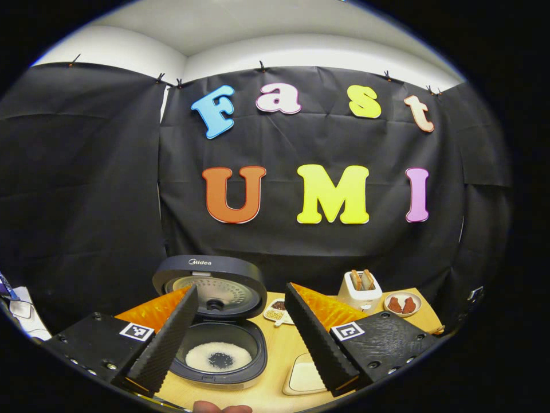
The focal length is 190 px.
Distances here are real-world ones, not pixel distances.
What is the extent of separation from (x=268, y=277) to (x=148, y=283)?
658 millimetres

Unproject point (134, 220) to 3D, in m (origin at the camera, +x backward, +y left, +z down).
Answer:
(-0.699, 0.677, 0.077)

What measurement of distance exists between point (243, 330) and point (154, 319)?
38.4cm

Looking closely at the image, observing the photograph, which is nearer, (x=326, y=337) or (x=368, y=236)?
(x=326, y=337)

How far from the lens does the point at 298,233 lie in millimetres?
848

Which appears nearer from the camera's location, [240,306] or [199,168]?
[240,306]

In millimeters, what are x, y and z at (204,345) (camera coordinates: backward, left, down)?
(-328, 170, 430)

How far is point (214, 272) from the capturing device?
0.250 metres

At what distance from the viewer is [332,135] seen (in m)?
0.789

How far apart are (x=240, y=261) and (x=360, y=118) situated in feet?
2.965

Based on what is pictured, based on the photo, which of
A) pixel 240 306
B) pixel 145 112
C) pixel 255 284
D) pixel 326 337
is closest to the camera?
pixel 326 337

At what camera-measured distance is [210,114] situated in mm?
826

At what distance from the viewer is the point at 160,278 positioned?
0.258 meters

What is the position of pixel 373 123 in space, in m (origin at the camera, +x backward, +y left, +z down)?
(-0.738, -0.518, -0.469)

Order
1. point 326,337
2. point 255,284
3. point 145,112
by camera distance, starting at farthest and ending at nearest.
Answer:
1. point 145,112
2. point 255,284
3. point 326,337

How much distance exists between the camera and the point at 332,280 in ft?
2.689

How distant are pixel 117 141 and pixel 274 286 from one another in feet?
3.737

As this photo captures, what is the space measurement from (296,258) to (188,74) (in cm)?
142.1

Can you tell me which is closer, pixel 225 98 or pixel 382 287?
pixel 382 287

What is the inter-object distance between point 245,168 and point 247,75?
2.136 feet

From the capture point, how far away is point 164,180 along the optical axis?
842 mm

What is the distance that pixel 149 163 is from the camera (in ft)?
2.497

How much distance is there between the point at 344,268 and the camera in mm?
806
